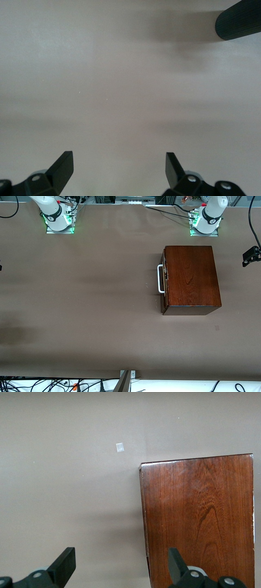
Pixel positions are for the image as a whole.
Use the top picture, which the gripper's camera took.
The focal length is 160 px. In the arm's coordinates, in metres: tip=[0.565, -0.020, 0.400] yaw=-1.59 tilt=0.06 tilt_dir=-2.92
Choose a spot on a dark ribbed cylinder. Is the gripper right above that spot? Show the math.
Dark ribbed cylinder: pixel (239, 20)
Spot straight below the gripper: (125, 95)
Offset right in the picture: about 0.294 m
Offset up in the picture: about 0.211 m
Picture right, in the arm's axes = (cos(yaw), sin(yaw)) = (cos(-1.59), sin(-1.59)) = (-0.019, -1.000)
Picture up, in the arm's axes = (-sin(yaw), cos(yaw)) = (1.000, -0.019)
Move = offset right * picture right + offset up * picture up = 0.294 * (-0.019, -1.000) + 0.211 * (1.000, -0.019) = (0.205, -0.298) m
Target = tip + move = (0.565, -0.020) + (0.205, -0.298) = (0.770, -0.318) m
Distance to move = sqrt(0.205^2 + (-0.298)^2) = 0.362 m
Lined up (within 0.02 m)? 0.362 >= 0.02, so no
